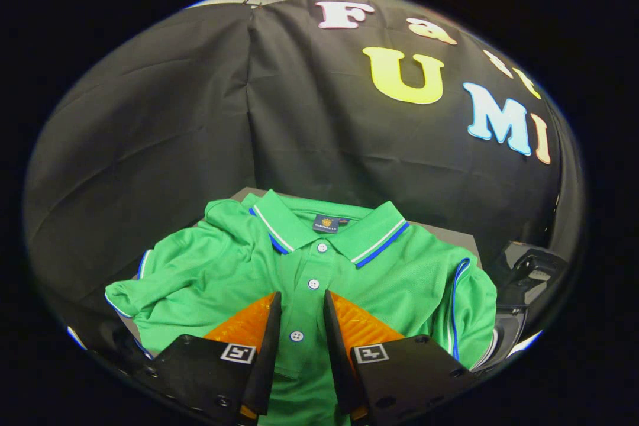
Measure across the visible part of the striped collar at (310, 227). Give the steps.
True size ≈ 14.8 cm
Edges: (263, 223), (398, 237)
Apparent size = sqrt((398 - 263)^2 + (237 - 223)^2) = 136 px
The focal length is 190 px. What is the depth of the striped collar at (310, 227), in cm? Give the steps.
Distance = focal length * true size / apparent size = 190 * 14.8 / 136 = 20.7 cm
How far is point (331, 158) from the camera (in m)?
0.731
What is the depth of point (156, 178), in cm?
46.0
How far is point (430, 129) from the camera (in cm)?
54.0
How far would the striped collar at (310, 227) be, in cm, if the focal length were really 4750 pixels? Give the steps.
Distance = focal length * true size / apparent size = 4750 * 14.8 / 136 = 516.9 cm
